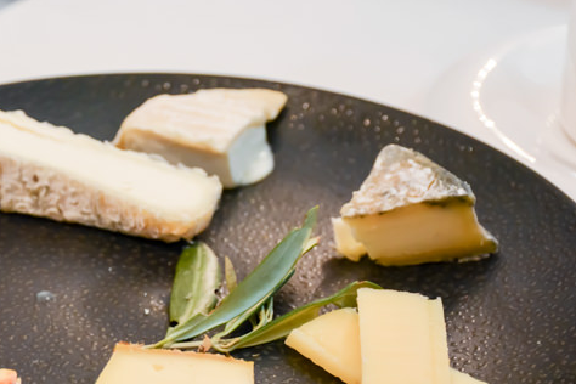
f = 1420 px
Q: please estimate depth for the olive leaf at (250,287)
Answer in inches.
A: Looks like 16.1 in.
Q: what is distance between the olive leaf at (250,287) and the green leaf sprig at (242,297)
Answer in inches.
A: About 0.2 in apart.
